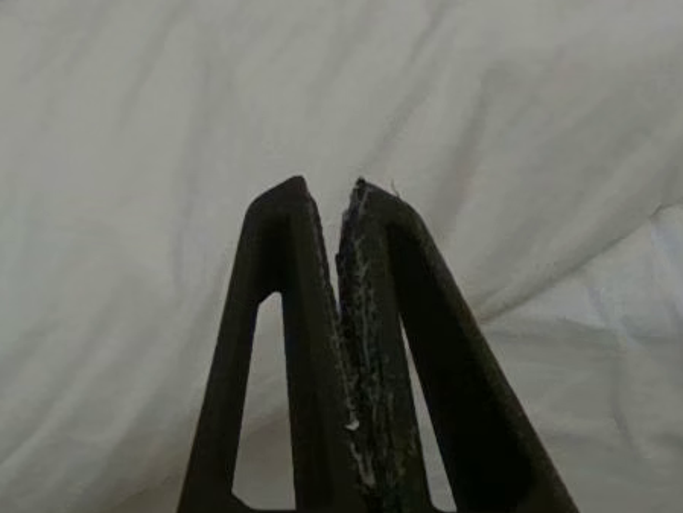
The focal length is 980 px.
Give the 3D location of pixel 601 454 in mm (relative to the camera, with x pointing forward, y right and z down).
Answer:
(426, 108, 83)

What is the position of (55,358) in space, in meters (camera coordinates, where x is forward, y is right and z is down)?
(0.334, -0.099, 0.035)

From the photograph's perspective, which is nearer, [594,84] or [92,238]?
[92,238]

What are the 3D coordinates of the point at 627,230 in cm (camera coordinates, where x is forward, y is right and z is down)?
(41.8, 11.7, -1.1)

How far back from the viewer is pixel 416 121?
1.246ft

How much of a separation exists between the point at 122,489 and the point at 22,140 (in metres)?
0.136

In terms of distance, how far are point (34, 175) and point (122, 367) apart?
3.12 inches

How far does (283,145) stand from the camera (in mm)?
371

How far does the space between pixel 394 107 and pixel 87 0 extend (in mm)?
148

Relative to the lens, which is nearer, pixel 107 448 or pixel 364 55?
pixel 107 448

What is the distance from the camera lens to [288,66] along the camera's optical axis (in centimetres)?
39.4

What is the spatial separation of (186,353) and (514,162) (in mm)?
147

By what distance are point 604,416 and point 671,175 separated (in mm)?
104

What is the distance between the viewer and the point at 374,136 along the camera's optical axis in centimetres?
37.4

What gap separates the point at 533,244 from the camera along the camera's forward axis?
39.6 cm

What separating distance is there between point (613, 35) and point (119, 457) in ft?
0.833

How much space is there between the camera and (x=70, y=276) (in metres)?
0.341

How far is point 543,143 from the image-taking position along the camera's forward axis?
0.393 metres

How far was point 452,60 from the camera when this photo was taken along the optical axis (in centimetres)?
39.1

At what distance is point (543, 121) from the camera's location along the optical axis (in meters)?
0.392
